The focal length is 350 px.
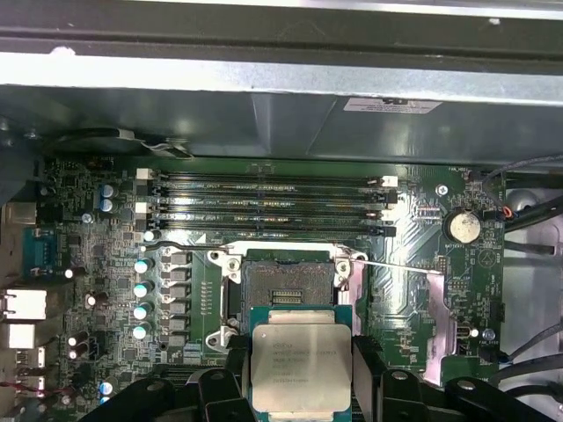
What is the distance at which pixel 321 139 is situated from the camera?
0.575 ft

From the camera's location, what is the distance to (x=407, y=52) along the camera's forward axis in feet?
0.255

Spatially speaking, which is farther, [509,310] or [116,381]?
[509,310]

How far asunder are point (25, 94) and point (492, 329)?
0.282 metres

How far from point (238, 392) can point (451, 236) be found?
18.1cm

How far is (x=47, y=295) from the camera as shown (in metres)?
0.197

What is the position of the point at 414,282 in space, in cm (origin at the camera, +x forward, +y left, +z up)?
(23.0, -8.8, -4.5)

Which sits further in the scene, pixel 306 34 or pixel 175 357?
pixel 175 357

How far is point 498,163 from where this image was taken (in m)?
0.221

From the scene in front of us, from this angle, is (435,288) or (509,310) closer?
(435,288)

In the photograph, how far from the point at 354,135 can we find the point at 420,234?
0.100 meters

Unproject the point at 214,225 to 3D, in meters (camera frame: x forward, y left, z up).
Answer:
(0.225, 0.043, -0.007)

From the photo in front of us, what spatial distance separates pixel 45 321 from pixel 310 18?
22.3 cm

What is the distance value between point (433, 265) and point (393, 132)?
114 millimetres

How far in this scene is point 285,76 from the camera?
0.253ft

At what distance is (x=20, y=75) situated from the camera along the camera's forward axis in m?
0.075

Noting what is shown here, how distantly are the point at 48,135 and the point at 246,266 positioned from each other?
0.424ft

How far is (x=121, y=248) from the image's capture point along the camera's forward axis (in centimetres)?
22.5

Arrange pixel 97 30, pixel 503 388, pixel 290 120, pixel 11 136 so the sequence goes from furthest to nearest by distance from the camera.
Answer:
1. pixel 503 388
2. pixel 11 136
3. pixel 290 120
4. pixel 97 30

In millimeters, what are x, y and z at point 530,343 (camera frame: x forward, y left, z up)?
(187, -136, -70)

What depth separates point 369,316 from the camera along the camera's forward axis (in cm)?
22.9

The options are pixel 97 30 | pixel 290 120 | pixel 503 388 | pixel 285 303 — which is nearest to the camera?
pixel 97 30

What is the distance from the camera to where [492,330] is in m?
0.230
